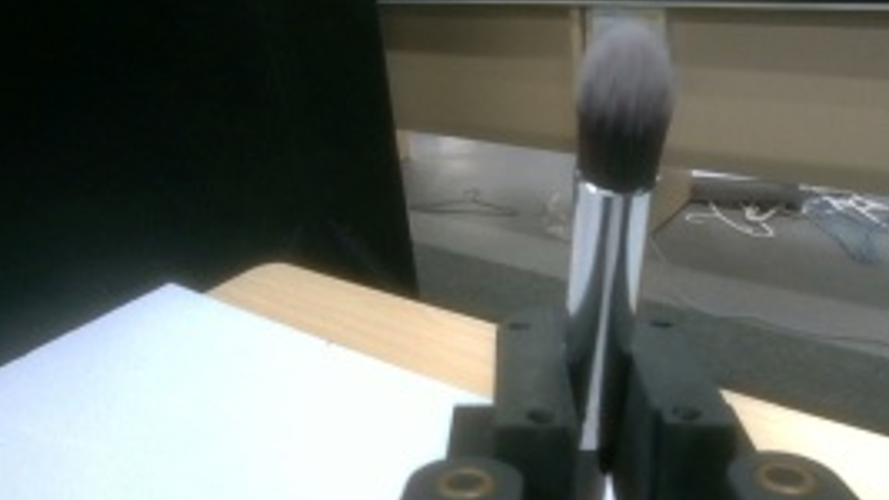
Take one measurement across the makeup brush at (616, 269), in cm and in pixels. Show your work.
Physical size ≈ 4.8 cm
Edges: (608, 441), (628, 22)
Size in pixels = sqrt((628 - 608)^2 + (441 - 22)^2) = 419 px
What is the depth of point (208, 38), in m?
1.125
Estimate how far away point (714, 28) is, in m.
1.346
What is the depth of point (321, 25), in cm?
124.9
